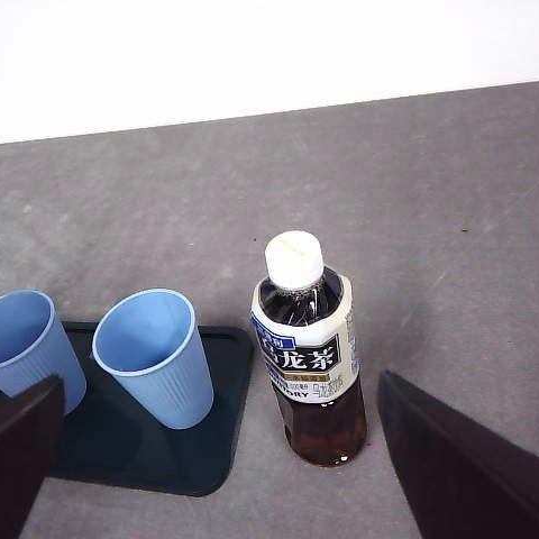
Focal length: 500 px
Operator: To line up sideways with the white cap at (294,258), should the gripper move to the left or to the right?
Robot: right
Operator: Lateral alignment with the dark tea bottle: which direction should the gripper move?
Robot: right
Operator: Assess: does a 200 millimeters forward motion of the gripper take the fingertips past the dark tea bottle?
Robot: Yes.
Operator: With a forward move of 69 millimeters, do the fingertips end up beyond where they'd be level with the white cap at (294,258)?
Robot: No.
